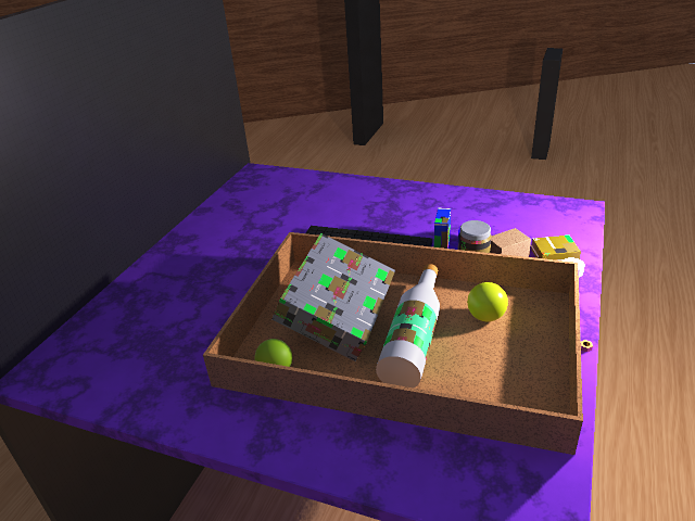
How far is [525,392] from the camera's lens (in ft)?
3.197

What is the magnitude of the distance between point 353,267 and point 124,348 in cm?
46.6

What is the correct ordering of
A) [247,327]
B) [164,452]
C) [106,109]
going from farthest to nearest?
[106,109] → [247,327] → [164,452]

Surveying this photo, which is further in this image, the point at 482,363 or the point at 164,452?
the point at 482,363

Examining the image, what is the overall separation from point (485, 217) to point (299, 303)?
2.034ft

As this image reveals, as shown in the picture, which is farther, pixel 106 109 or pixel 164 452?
pixel 106 109

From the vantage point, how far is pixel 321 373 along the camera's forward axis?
0.939 meters

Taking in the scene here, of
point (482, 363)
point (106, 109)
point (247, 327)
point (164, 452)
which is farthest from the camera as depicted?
point (106, 109)

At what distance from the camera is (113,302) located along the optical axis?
1.259 meters

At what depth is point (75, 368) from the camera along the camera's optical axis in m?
1.096

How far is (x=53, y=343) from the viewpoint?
116.0 cm

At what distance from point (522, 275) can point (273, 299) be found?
20.08 inches

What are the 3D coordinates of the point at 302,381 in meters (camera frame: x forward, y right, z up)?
(0.957, -0.073, -0.196)

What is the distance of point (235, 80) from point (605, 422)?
1540mm

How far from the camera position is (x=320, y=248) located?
116.2 centimetres

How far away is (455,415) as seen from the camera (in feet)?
2.946

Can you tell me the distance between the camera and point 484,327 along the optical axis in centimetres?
111.3

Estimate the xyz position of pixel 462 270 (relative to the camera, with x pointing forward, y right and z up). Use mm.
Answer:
(1223, 237, -21)

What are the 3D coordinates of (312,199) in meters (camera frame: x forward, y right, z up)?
(1.585, -0.095, 0.164)

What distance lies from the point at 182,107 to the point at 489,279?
852 mm

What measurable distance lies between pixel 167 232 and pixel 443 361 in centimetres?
80.1

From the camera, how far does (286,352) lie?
1016 millimetres
